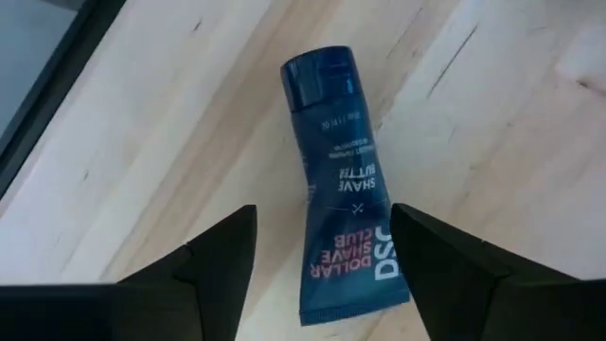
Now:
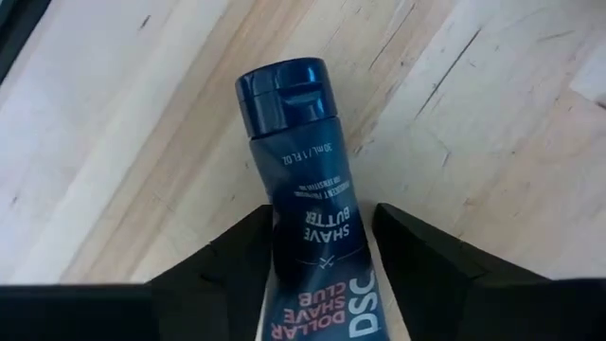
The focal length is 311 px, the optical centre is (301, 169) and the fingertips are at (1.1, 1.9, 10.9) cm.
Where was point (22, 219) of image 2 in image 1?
[91, 191]
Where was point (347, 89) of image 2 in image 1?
[368, 75]
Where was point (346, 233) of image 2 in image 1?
[372, 185]
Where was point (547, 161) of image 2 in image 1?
[540, 132]
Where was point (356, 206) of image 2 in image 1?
[379, 167]
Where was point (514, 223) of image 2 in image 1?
[512, 182]
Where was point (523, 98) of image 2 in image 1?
[516, 80]
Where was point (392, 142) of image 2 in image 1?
[407, 119]
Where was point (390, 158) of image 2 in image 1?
[405, 132]
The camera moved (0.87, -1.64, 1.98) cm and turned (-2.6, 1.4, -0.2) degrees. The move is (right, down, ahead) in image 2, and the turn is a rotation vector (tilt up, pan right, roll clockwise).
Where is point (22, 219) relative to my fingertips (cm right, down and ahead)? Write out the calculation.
Match in image 1: (91, 191)
Lens distortion: small
Without the rotation = (91, 191) rotated by (2.6, -1.4, 0.2) degrees = (80, 176)
Disparity in x = 80 - 22 = 58 px
Pixels from centre = 80 - 301 = -221 px
Depth = (focal length * move right - pixels from centre * move ahead) / disparity = (311 * 0.87 - (-221) * 1.98) / 58 = (270.57 - (-437.58)) / 58 = 708.15 / 58 = 12.2 cm
Right of the camera: about -11.1 cm
Down from the camera: about 2.0 cm
From the fingertips = (right, down, depth) - fingertips = (-11.1, 2.0, 12.2) - (1.1, 1.9, 10.9) = (-12.2, 0.1, 1.3) cm
Is that point where the fingertips would close? no
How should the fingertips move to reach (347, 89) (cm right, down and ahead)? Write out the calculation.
Match in image 1: (368, 75)
Lens distortion: small
Without the rotation = (368, 75) rotated by (2.6, -1.4, 0.2) degrees = (361, 60)
Disparity in y = 60 - 89 = -29 px
Pixels from centre = 60 - 169 = -109 px
Depth = (focal length * move down - pixels from centre * move ahead) / disparity = (311 * (-1.64) - (-109) * 1.98) / (-29) = (-510.04 - (-215.82)) / (-29) = -294.22 / (-29) = 10.1 cm
Right of the camera = (x - centre x) * depth / focal length = (347 - 301) * 10.1 / 311 = 1.5 cm
Down from the camera = (y - centre y) * depth / focal length = (89 - 169) * 10.1 / 311 = -2.6 cm
From the fingertips = (right, down, depth) - fingertips = (1.5, -2.6, 10.1) - (1.1, 1.9, 10.9) = (0.4, -4.5, -0.8) cm
Is that point where the fingertips would close? no
